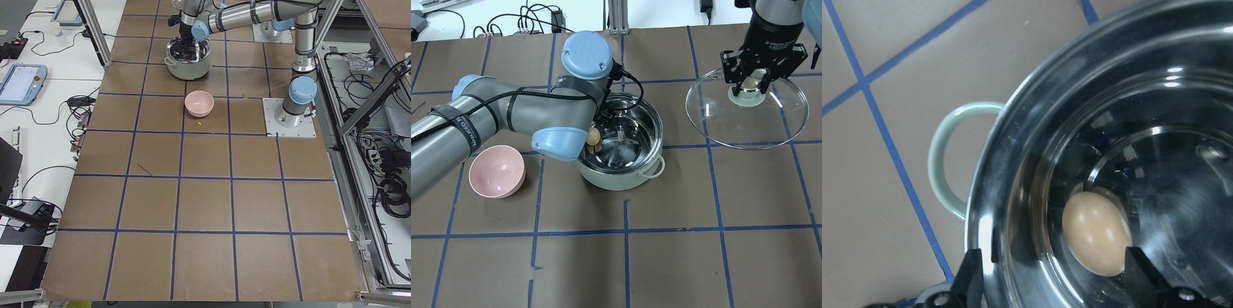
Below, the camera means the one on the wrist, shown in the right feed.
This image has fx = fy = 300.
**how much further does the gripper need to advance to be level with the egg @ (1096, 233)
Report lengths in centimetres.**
4.9

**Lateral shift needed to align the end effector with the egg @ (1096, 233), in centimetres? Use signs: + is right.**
3.5

